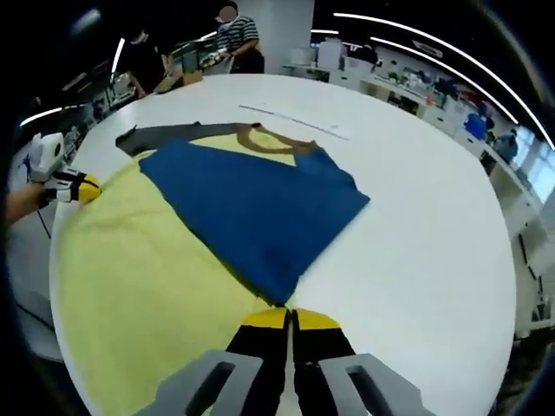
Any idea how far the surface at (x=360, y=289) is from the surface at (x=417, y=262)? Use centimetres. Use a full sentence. The distance of the surface at (x=360, y=289) from the surface at (x=417, y=262) is about 6.9 cm.
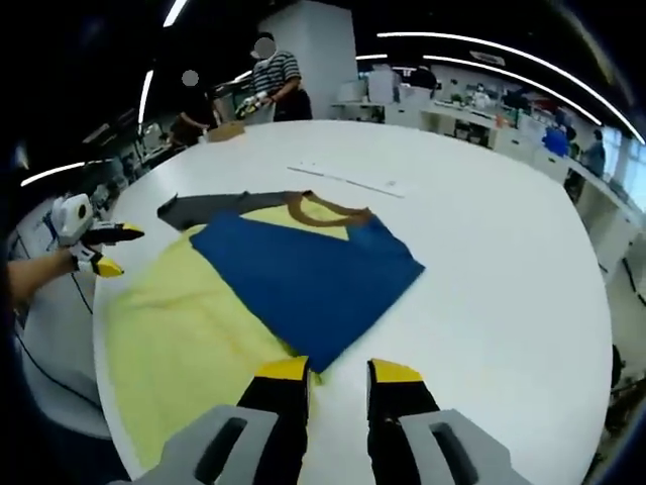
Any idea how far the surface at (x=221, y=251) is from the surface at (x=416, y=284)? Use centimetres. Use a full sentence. The distance of the surface at (x=221, y=251) from the surface at (x=416, y=284) is about 24.3 cm.
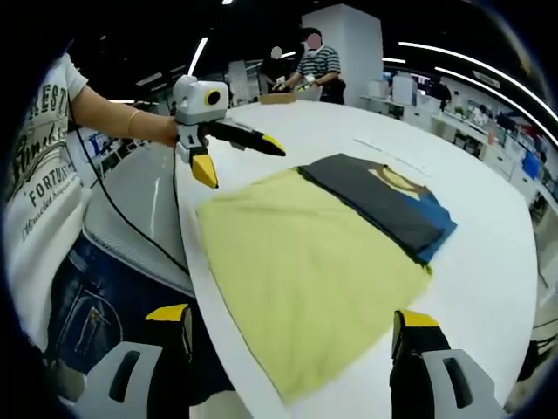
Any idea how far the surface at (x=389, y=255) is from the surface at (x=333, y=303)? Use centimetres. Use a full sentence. The distance of the surface at (x=389, y=255) from the surface at (x=333, y=303) is about 10.3 cm.
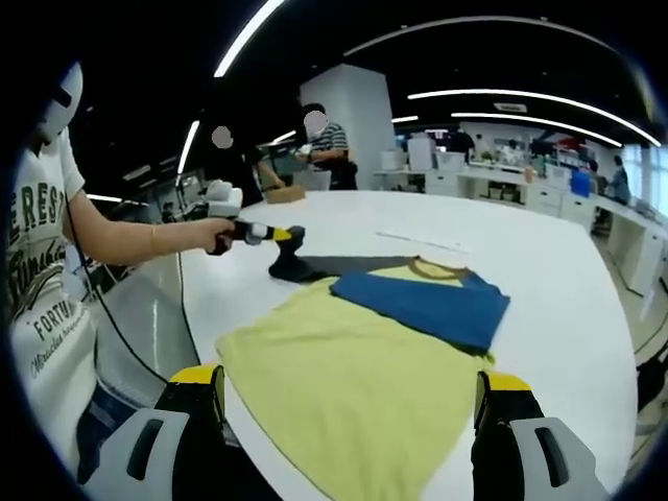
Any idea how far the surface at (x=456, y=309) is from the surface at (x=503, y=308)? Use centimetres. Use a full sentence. The distance of the surface at (x=456, y=309) from the surface at (x=503, y=308) is about 8.3 cm.
